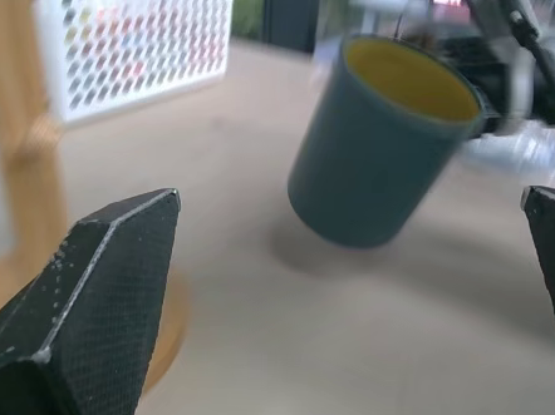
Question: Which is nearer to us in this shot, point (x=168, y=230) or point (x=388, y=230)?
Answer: Point (x=168, y=230)

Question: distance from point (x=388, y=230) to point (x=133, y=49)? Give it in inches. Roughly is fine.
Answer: 13 inches

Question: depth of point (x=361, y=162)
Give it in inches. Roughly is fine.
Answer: 10 inches

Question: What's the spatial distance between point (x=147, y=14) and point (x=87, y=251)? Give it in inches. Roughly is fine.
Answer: 18 inches

